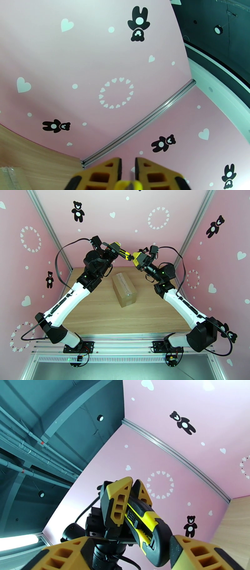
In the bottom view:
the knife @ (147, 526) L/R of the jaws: right
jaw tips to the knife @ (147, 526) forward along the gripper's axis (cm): 3.0
